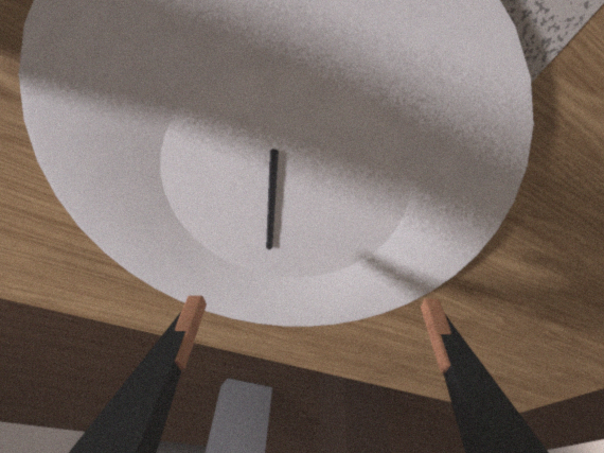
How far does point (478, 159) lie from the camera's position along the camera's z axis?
150mm

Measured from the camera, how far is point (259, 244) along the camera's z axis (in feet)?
0.70

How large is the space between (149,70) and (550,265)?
0.980ft

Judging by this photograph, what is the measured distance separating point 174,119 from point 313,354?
11.57 inches

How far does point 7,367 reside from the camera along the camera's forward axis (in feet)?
6.62

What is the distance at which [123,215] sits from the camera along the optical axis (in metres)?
0.19

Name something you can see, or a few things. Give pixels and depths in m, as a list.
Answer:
- plate [302,80]: 0.138 m

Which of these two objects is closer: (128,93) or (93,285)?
(128,93)

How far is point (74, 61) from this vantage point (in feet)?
0.43

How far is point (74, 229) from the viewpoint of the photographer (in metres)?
0.22

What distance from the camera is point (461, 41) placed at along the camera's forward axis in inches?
4.54

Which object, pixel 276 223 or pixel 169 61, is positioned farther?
pixel 276 223

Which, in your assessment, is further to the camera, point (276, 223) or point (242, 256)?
point (242, 256)

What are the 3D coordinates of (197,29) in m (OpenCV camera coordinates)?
(-0.042, -0.080, 0.123)

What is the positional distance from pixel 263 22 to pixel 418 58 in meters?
0.07

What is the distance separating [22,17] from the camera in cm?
13.4

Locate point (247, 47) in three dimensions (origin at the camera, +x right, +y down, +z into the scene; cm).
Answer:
(-2.3, -7.7, 12.9)

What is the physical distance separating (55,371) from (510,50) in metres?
2.83
